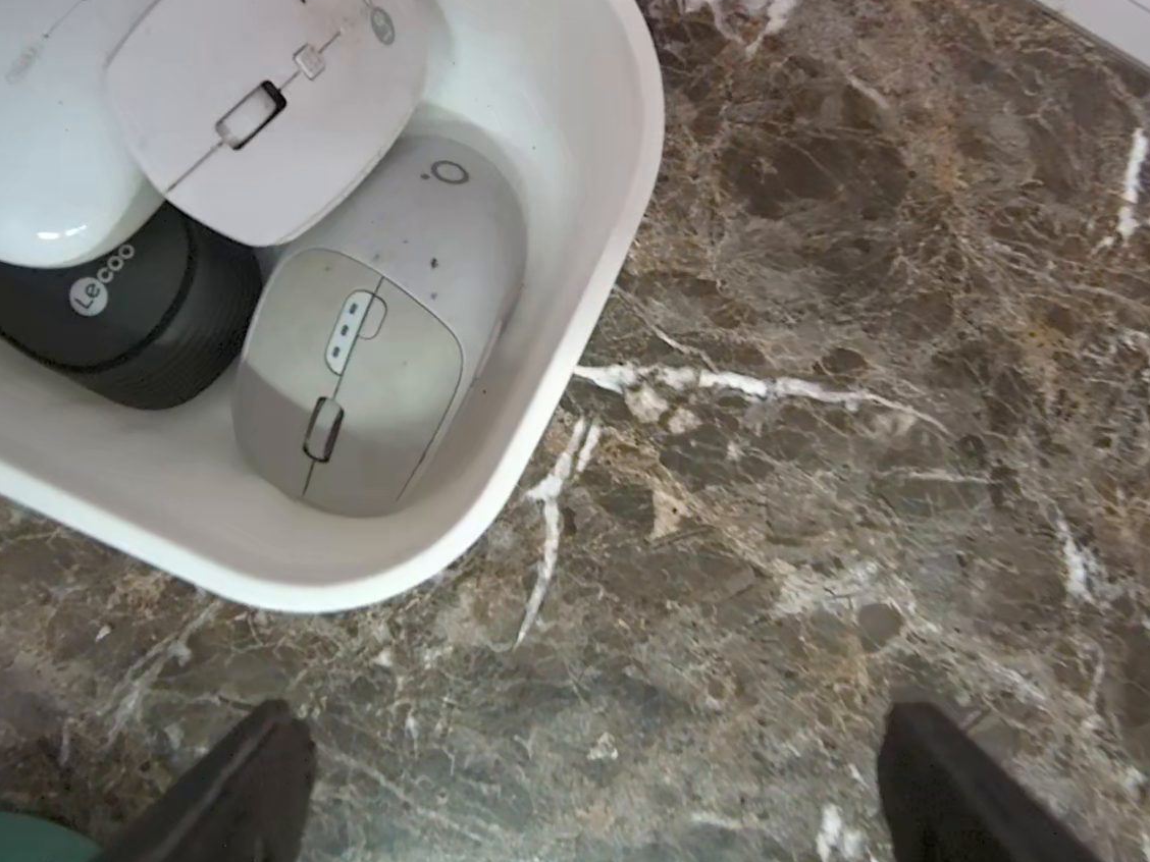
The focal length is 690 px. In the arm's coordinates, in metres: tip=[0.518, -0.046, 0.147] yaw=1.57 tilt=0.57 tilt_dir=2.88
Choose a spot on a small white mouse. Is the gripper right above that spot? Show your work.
Small white mouse: pixel (16, 169)
Going straight down, the gripper lands at: (530, 546)
Offset right in the picture ≈ -0.123 m
Offset up in the picture ≈ 0.095 m
Picture right, in the arm's axes = (cos(yaw), sin(yaw)) = (cos(1.57), sin(1.57)) = (0.001, 1.000)
Picture up, in the arm's axes = (-sin(yaw), cos(yaw)) = (-1.000, 0.001)
Move = offset right × picture right + offset up × picture up = -0.123 × (0.001, 1.000) + 0.095 × (-1.000, 0.001) = (-0.095, -0.123) m
Target = tip + move = (0.518, -0.046) + (-0.095, -0.123) = (0.423, -0.169) m
Length of the move = √((-0.095)² + (-0.123)²) = 0.155 m
Lined up (within 0.02 m)? 0.155 ≥ 0.02, so no
